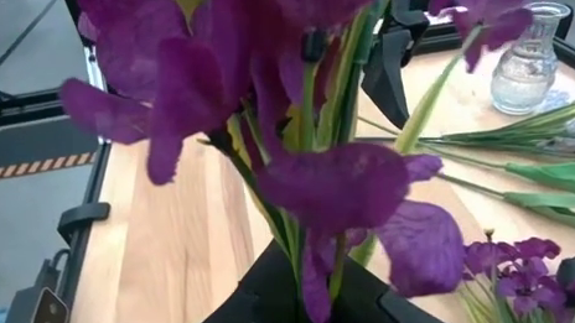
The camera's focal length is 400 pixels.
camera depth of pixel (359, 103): 62.3 cm
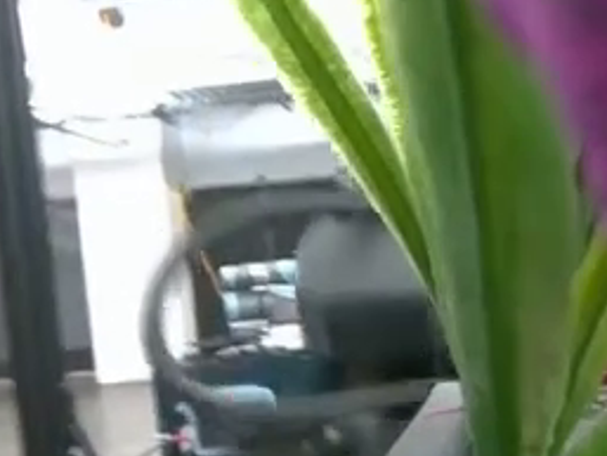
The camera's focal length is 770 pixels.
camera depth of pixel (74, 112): 511.4 cm
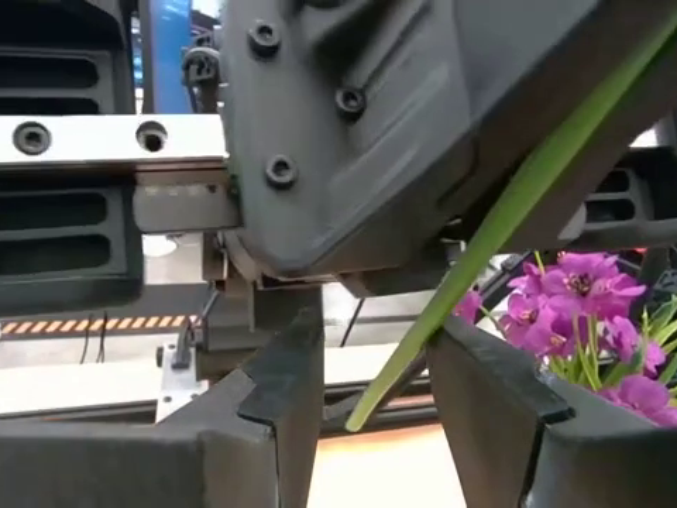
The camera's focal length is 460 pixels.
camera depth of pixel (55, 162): 8.0 cm
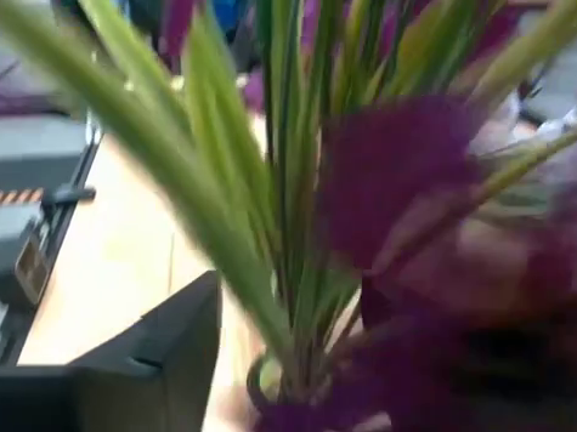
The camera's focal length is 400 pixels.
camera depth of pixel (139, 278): 35.8 cm
